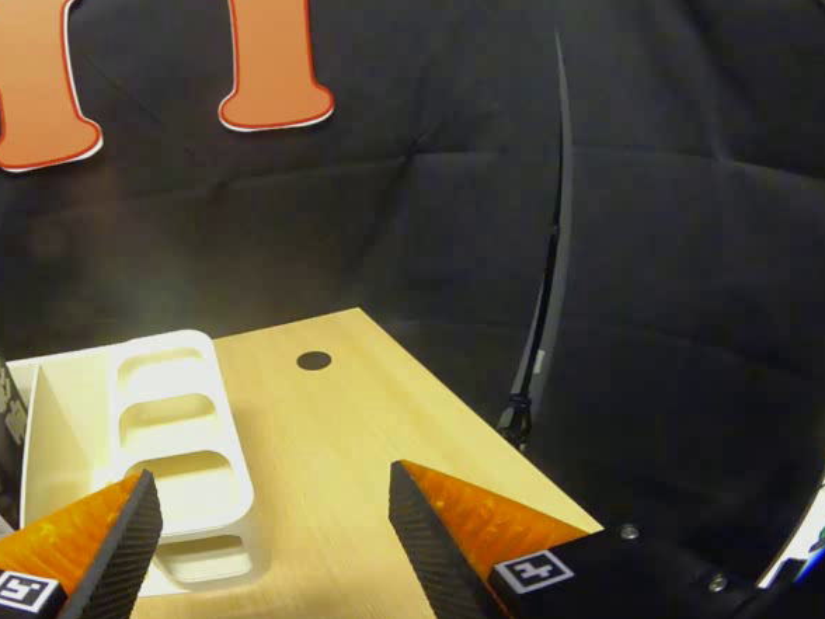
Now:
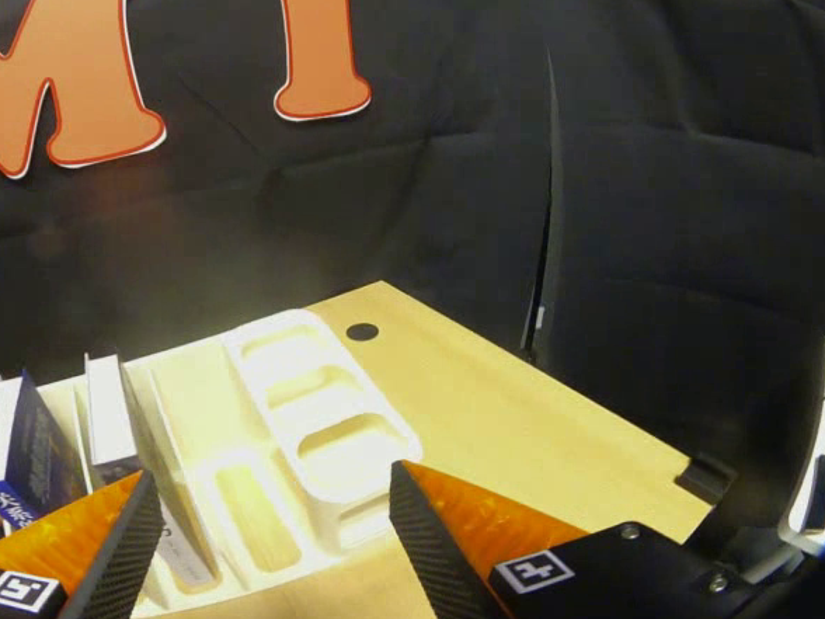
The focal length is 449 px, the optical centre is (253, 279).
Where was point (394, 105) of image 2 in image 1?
[365, 117]
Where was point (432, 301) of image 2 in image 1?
[408, 334]
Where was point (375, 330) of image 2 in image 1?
[327, 360]
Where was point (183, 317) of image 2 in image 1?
[129, 326]
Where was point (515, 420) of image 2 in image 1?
hidden
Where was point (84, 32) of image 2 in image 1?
[28, 44]
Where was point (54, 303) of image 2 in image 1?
[4, 299]
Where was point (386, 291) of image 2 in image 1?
[358, 319]
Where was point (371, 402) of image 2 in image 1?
[221, 439]
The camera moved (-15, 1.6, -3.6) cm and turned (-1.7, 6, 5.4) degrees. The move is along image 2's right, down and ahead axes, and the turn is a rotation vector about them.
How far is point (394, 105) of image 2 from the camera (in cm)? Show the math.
In image 1: (365, 117)
Lens distortion: too large to triangulate
Depth by eye ≈ 62.8 cm
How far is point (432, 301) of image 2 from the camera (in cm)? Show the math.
In image 1: (408, 334)
Lens distortion: too large to triangulate
Depth by eye ≈ 90.6 cm
